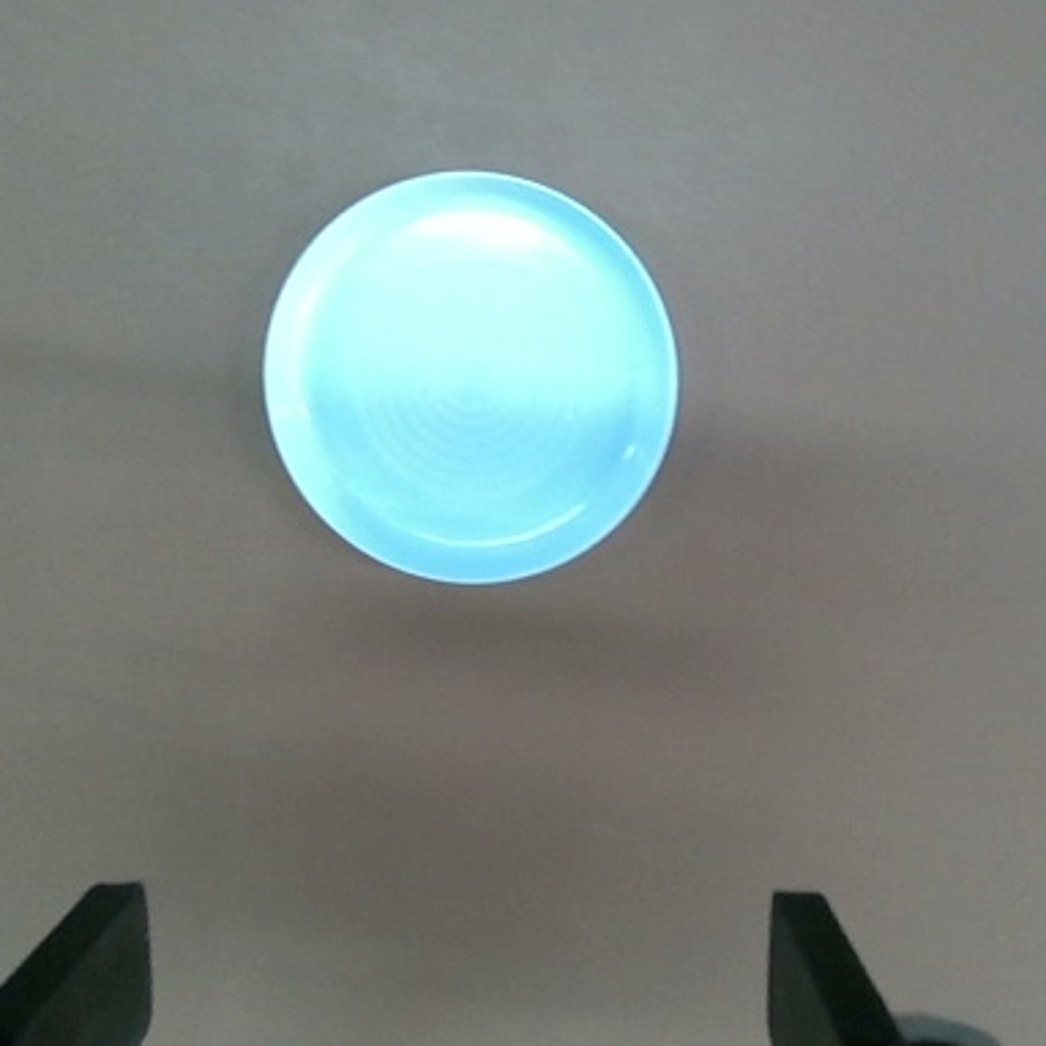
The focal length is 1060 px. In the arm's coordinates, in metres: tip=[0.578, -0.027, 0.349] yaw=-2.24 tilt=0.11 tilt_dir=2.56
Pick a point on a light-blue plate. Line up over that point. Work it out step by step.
Light-blue plate: at (468, 340)
Where the gripper would land: (501, 498)
Error right in the image ≈ -0.013 m
Error up in the image ≈ 0.075 m
Image right, in the arm's axes = (cos(yaw), sin(yaw)) = (cos(-2.24), sin(-2.24)) = (-0.620, -0.784)
Image up, in the arm's axes = (-sin(yaw), cos(yaw)) = (0.784, -0.620)
Move = error right · image right + error up · image up = -0.013 · (-0.620, -0.784) + 0.075 · (0.784, -0.620) = (0.067, -0.036) m
Goal = tip + move = (0.578, -0.027) + (0.067, -0.036) = (0.645, -0.063) m
Distance to move = √(0.067² + (-0.036)²) = 0.076 m
Lined up before moving (within 0.02 m)? 0.076 ≥ 0.02, so no
